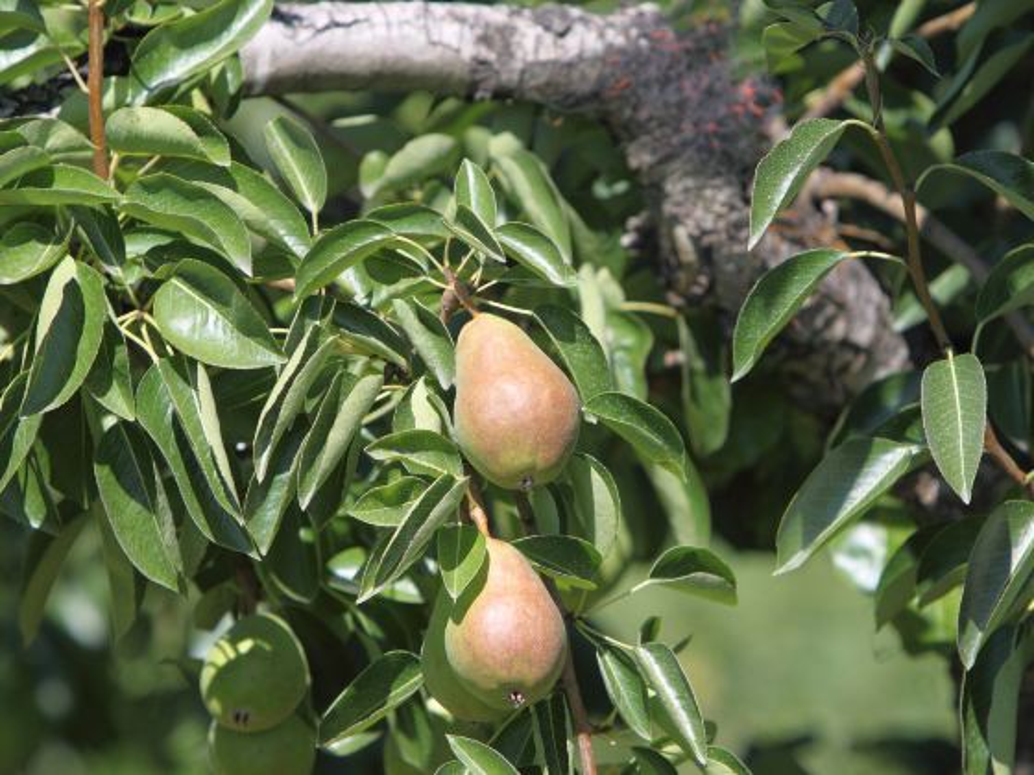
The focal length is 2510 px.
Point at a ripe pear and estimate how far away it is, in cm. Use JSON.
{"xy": [512, 405], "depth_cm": 102.5}
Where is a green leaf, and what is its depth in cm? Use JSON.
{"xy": [189, 465], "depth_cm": 109.9}
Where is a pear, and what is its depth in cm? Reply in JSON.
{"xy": [506, 633], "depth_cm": 101.5}
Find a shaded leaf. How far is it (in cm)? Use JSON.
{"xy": [839, 495], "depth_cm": 112.6}
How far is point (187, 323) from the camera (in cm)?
109.2
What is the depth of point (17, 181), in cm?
108.7
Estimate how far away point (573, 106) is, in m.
1.409
